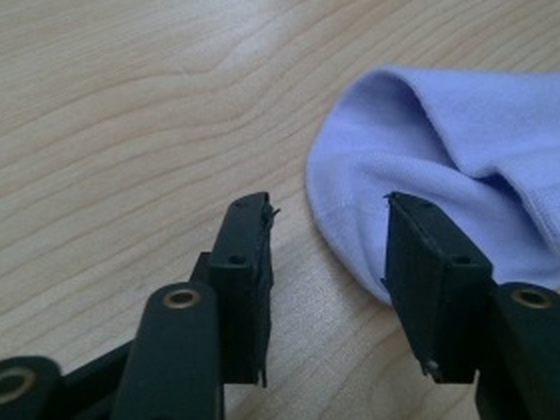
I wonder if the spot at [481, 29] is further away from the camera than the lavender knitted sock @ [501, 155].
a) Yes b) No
a
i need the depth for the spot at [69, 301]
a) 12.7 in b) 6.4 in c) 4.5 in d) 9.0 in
c
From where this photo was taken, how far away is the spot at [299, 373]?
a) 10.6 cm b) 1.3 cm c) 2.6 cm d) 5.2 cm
a
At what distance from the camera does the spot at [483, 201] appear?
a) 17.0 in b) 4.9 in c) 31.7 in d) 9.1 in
b
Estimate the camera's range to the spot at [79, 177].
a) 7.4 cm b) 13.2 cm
b
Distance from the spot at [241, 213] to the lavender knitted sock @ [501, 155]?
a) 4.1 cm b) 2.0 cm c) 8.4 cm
c
